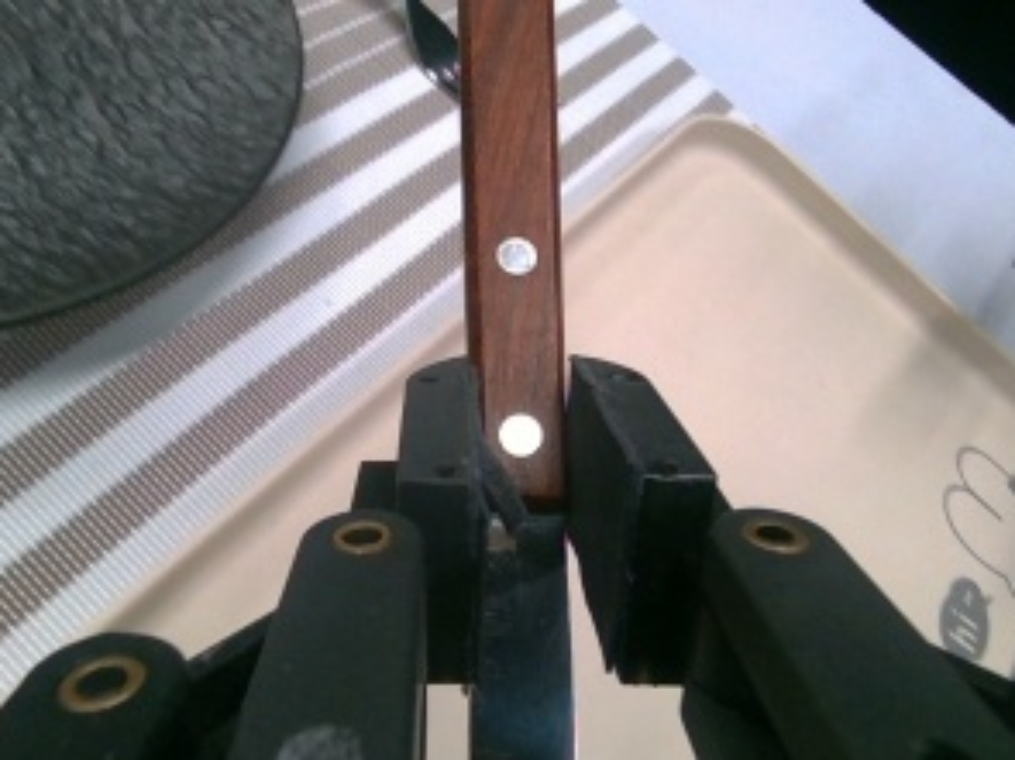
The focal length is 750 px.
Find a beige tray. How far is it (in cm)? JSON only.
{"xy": [872, 424], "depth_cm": 26.4}
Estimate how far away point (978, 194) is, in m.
0.363
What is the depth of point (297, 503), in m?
0.180
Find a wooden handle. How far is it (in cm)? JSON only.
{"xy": [500, 108], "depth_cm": 10.5}
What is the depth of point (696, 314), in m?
0.257
